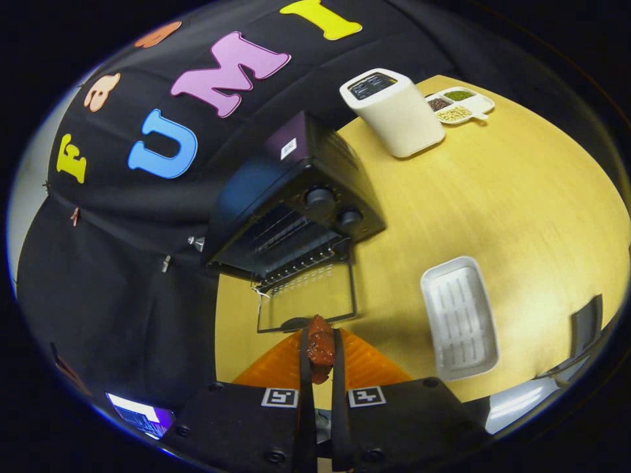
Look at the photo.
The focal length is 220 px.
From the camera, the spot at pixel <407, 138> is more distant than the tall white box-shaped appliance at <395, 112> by 2.2 in.
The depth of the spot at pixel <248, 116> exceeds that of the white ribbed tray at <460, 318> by 16.8 in.
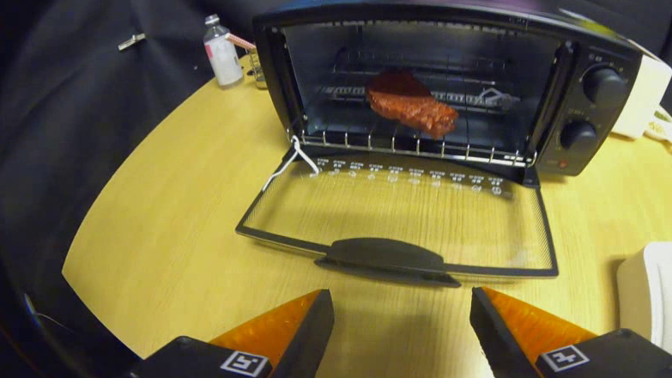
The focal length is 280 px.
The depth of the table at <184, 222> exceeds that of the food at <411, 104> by 3.1 in.
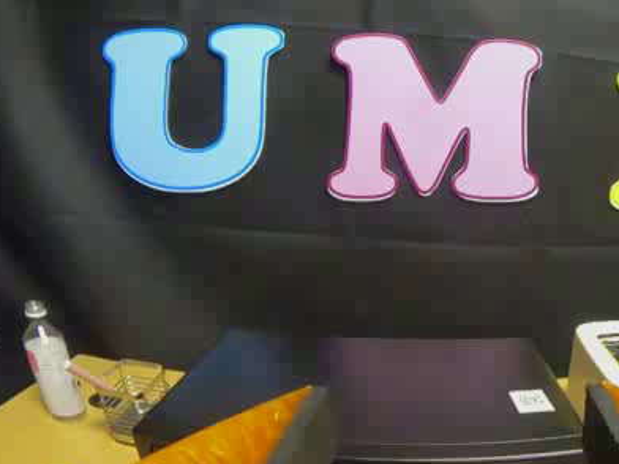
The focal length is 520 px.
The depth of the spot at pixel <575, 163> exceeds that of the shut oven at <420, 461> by 19.6 in.
